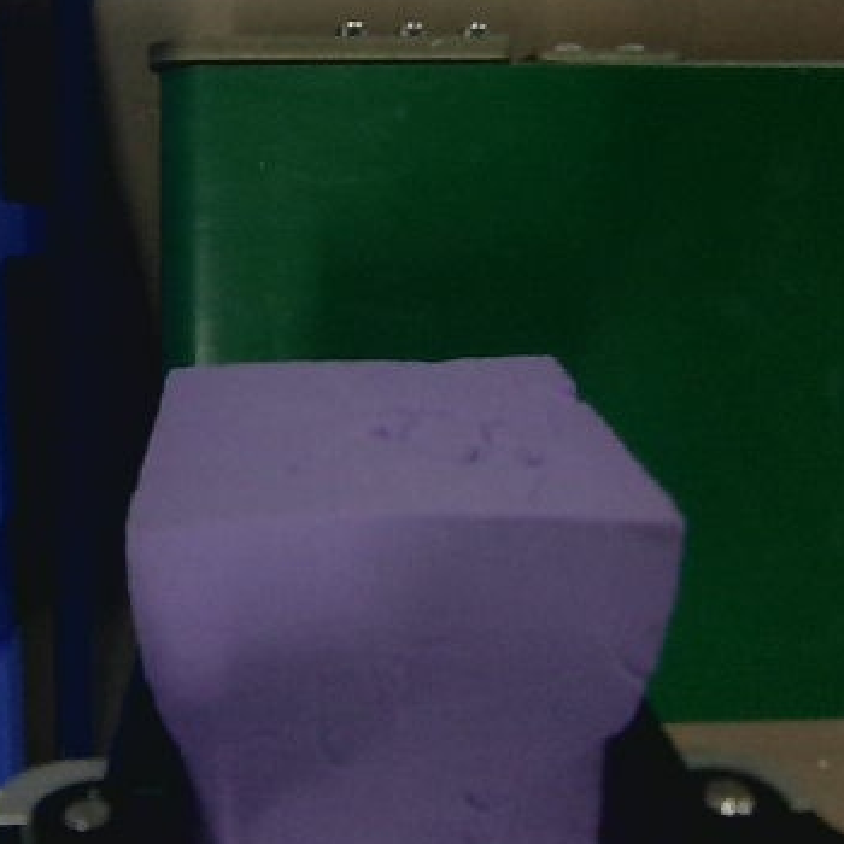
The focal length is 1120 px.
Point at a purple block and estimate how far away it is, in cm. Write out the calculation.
Location: (403, 567)
Edge pixels: (136, 616), (666, 616)
Size in pixels = 666 - 136 = 530 px
True size ~ 5.9 cm
Depth = focal length * true size / size in pixels = 1120 * 5.9 / 530 = 12.5 cm
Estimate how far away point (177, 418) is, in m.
0.147
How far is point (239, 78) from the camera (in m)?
0.247
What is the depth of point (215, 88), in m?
0.247
